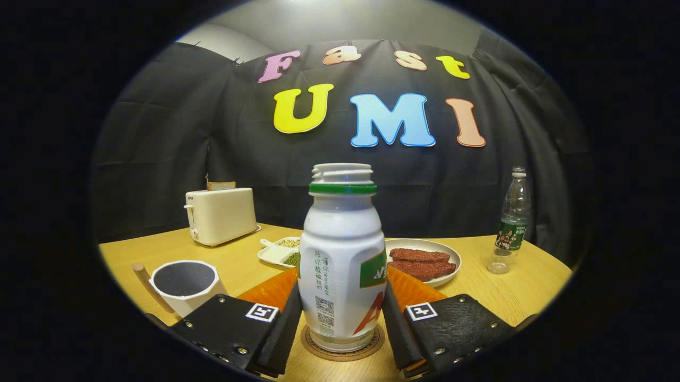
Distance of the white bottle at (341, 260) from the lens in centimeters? 8 centimetres
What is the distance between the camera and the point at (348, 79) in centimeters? 65 centimetres
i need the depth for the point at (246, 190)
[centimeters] 49 centimetres
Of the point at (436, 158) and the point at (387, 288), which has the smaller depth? The point at (387, 288)
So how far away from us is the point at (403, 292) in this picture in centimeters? 9 centimetres
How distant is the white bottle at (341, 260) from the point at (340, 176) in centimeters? 5 centimetres
